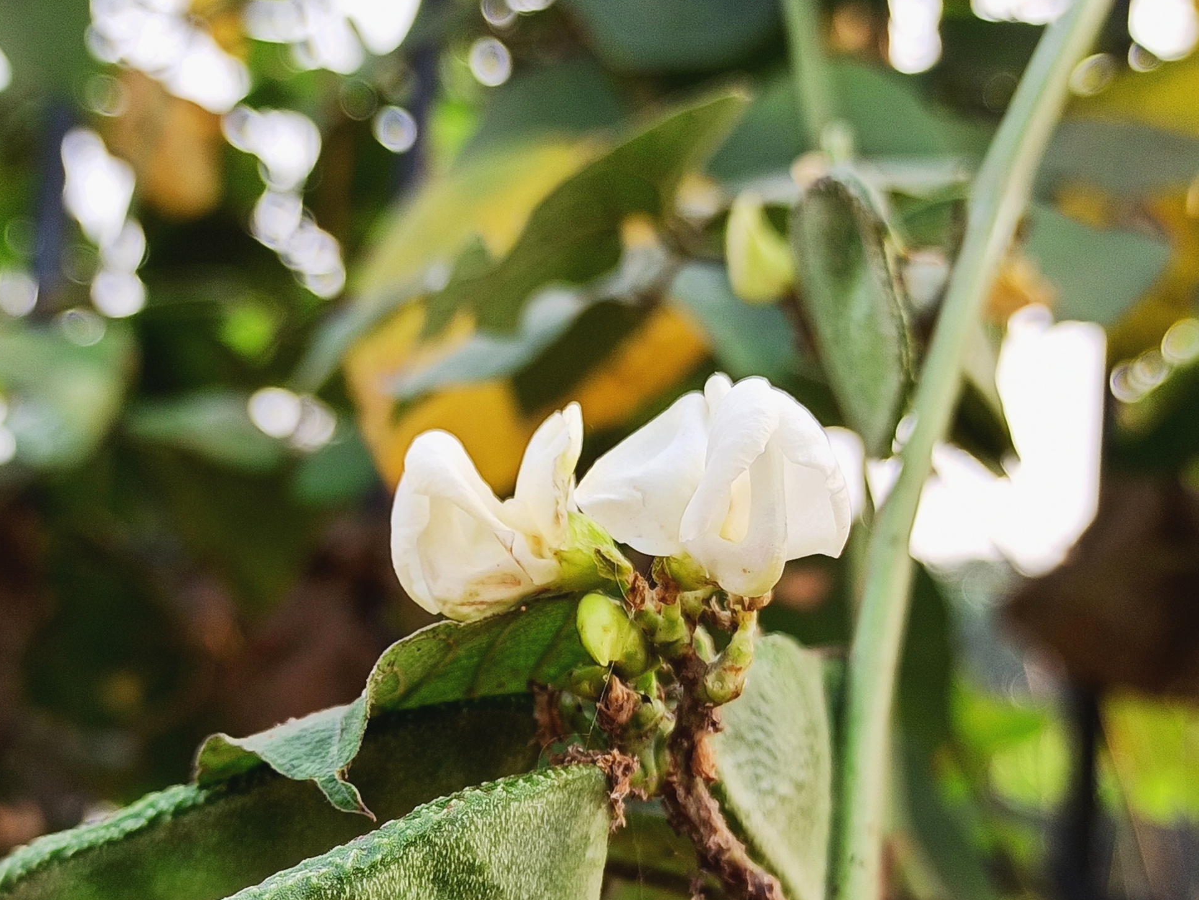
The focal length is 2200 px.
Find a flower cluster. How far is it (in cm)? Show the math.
Pixel: (634, 494)
Edge pixels: (390, 540), (841, 471)
Span in pixels = √((841 − 390)² + (540 − 471)²) = 456 px
Actual span ≈ 2.8 cm
Depth = focal length × actual span / span in pixels = 2200 × 2.8 / 456 = 13.5 cm
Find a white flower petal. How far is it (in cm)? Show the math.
Pixel: (458, 537)
Edge pixels: (409, 449), (497, 609)
Span in pixels = √((497 − 409)² + (609 − 449)²) = 183 px
Actual span ≈ 1.2 cm
Depth = focal length × actual span / span in pixels = 2200 × 1.2 / 183 = 14.4 cm
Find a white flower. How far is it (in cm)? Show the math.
Pixel: (724, 486)
Edge pixels: (583, 483), (846, 489)
Span in pixels = √((846 − 583)² + (489 − 483)²) = 263 px
Actual span ≈ 1.6 cm
Depth = focal length × actual span / span in pixels = 2200 × 1.6 / 263 = 13.4 cm
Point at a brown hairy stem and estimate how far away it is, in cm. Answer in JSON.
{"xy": [750, 879], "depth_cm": 13.6}
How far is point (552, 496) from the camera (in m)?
0.138
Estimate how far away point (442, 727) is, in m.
0.147
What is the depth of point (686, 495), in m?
0.135
